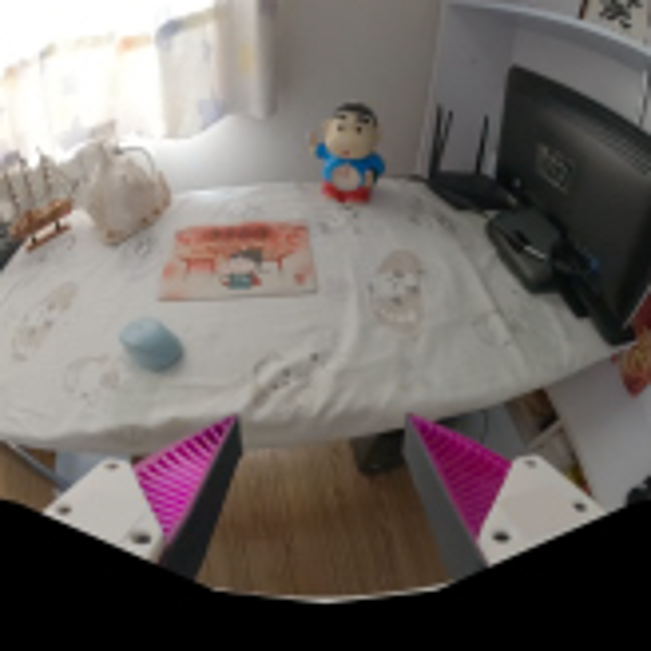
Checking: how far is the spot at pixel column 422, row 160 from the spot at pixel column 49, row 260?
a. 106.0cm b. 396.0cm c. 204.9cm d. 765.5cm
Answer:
a
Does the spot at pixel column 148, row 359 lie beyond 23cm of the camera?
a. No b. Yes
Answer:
b
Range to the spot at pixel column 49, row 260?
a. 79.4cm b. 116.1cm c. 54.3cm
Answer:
c
